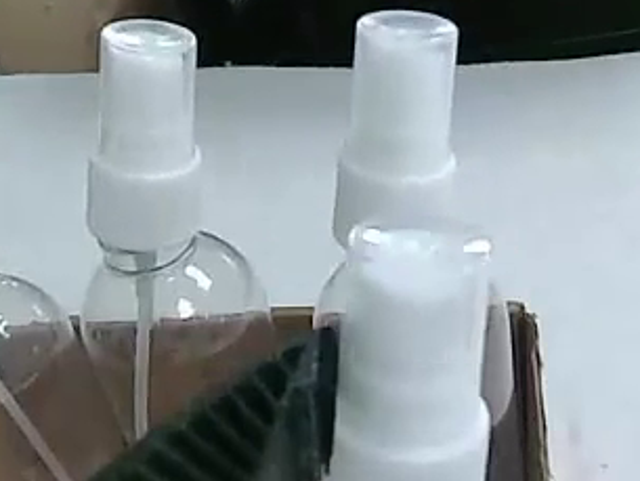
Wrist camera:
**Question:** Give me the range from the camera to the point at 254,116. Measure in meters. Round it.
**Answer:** The camera is 0.46 meters from the point at 254,116.

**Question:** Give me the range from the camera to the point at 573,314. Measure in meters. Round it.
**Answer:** The camera is 0.35 meters from the point at 573,314.

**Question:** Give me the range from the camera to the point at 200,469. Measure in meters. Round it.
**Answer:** The camera is 0.10 meters from the point at 200,469.

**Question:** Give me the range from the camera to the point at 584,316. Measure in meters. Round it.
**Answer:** The camera is 0.35 meters from the point at 584,316.

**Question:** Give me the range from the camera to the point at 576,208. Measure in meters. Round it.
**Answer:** The camera is 0.40 meters from the point at 576,208.

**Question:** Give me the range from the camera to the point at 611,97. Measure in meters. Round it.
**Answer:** The camera is 0.46 meters from the point at 611,97.

